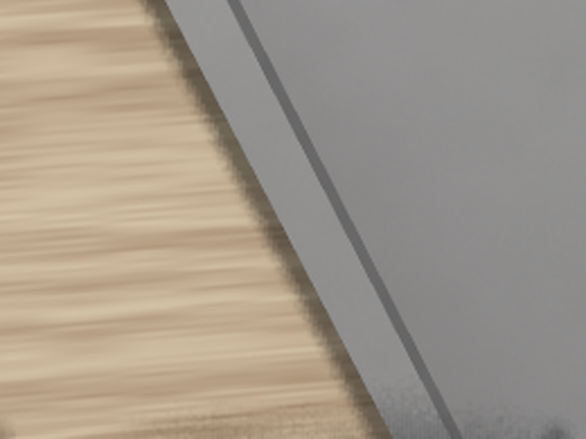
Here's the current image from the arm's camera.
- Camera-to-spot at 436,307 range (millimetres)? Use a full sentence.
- The scene depth at the spot at 436,307 is 143 millimeters.
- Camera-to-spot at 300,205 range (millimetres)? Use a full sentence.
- The scene depth at the spot at 300,205 is 113 millimeters.
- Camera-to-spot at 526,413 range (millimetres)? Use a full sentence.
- The scene depth at the spot at 526,413 is 146 millimeters.
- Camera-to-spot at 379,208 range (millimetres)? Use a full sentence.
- The scene depth at the spot at 379,208 is 139 millimeters.
